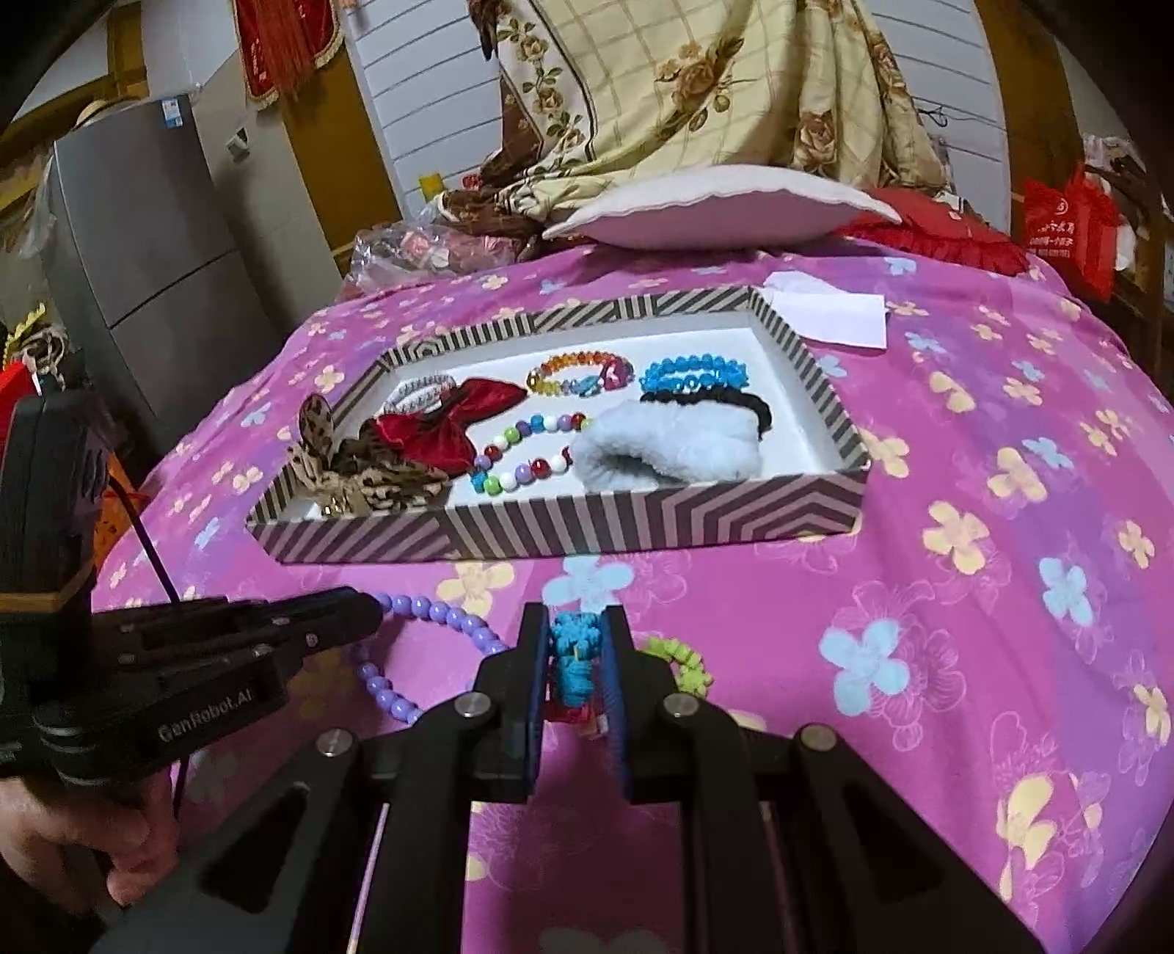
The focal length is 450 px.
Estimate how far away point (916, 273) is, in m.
0.33
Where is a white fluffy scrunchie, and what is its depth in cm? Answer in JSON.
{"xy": [637, 445], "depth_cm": 18.3}
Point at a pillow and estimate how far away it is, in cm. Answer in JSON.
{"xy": [703, 207], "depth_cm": 40.8}
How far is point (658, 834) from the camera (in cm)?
10.7
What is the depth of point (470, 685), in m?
0.16
